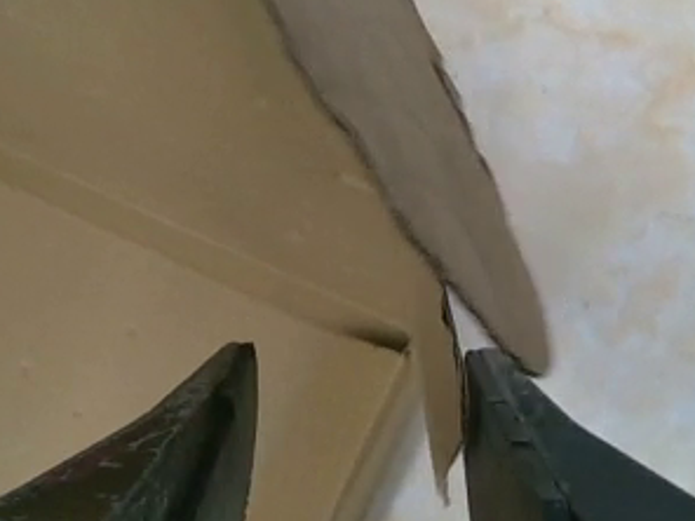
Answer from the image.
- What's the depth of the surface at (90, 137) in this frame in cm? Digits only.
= 26.8
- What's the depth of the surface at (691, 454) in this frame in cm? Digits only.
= 33.0
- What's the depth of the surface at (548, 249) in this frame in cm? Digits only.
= 35.4
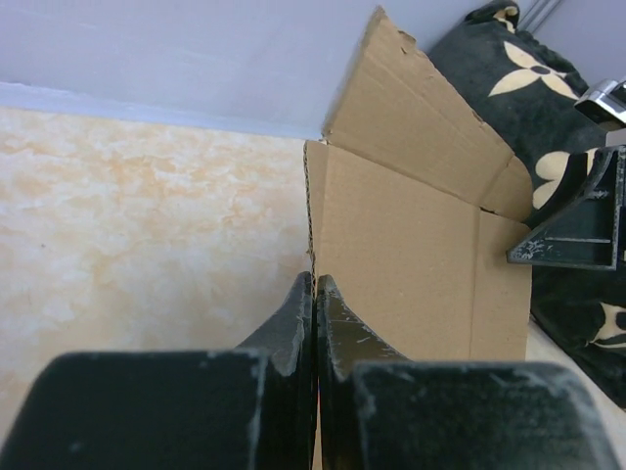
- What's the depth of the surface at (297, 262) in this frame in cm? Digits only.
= 45.9
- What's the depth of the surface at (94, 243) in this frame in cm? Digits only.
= 34.3
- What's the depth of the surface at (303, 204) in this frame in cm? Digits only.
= 54.5
